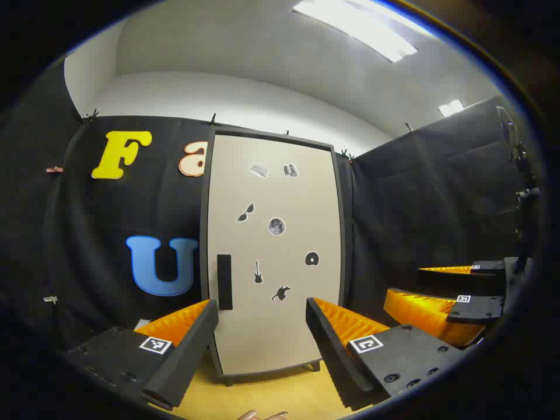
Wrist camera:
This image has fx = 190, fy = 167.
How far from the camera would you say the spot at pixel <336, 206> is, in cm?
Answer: Somewhere near 52.7 centimeters.
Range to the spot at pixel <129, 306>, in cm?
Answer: It's about 55.2 centimeters away.
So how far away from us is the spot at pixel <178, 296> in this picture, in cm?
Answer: The camera is 69.7 centimeters from the spot at pixel <178, 296>.
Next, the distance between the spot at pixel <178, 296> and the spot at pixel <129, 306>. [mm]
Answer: Somewhere around 285 millimeters.
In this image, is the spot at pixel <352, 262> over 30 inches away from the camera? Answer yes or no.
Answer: Yes.
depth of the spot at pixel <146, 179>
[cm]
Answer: It's about 74.2 centimeters away.
